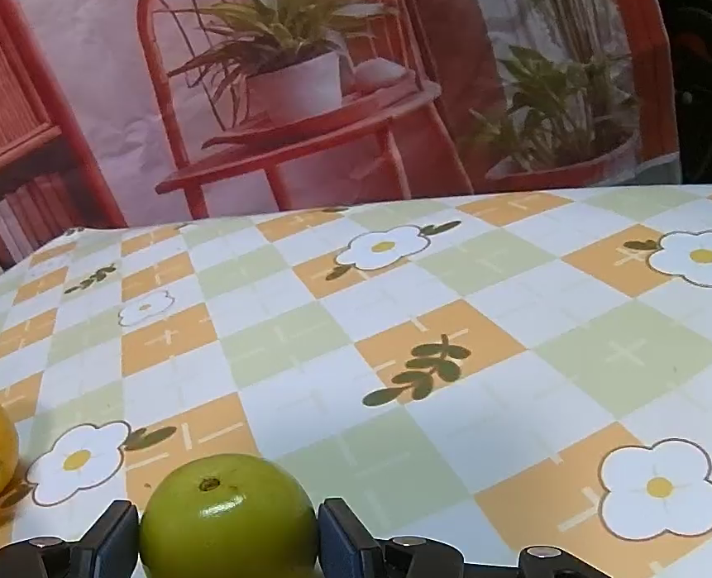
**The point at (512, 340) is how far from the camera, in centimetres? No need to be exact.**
~25 cm

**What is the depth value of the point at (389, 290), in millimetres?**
~314 mm

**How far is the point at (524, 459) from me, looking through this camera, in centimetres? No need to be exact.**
~19 cm

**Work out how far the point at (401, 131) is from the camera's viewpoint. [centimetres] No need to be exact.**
~96 cm

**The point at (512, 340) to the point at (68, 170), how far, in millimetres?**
~780 mm

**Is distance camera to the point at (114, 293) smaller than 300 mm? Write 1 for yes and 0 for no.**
0

